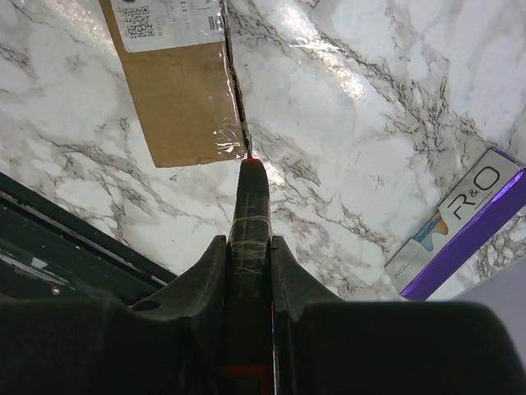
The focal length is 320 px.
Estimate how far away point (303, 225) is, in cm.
37.8
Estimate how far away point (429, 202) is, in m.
0.376
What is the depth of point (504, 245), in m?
0.423
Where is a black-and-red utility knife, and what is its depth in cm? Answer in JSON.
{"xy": [251, 197], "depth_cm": 15.6}
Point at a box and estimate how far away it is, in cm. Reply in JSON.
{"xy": [186, 99], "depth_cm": 21.9}
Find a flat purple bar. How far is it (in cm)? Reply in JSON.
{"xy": [472, 234], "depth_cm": 34.1}
